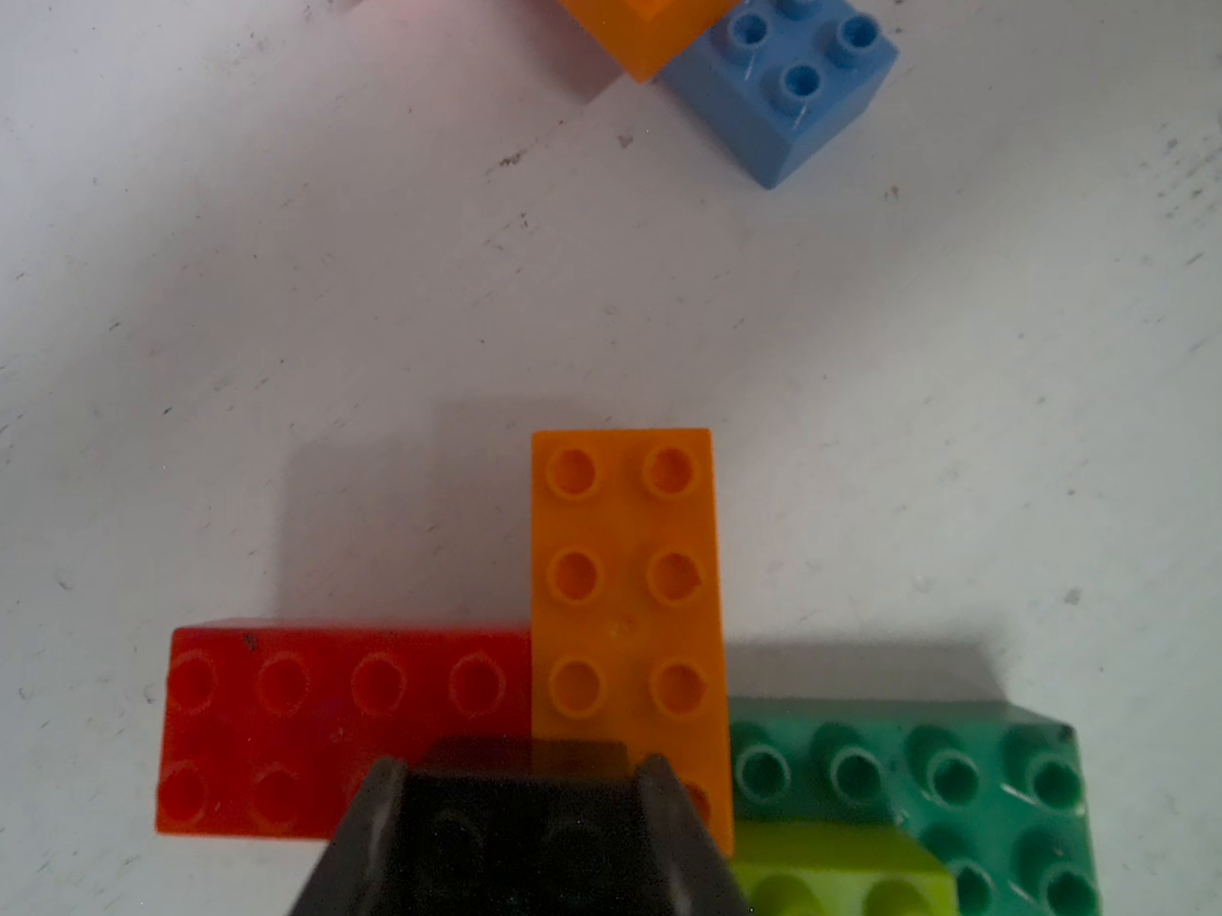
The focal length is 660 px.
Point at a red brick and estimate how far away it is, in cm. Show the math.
Pixel: (297, 723)
Edges: (164, 730), (530, 734)
Apparent size = sqrt((530 - 164)^2 + (734 - 730)^2) = 366 px
Physical size: about 5.7 cm
Distance = focal length * physical size / apparent size = 660 * 5.7 / 366 = 10.3 cm
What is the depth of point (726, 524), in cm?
13.9
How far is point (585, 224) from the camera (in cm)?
15.4
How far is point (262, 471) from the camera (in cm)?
14.9
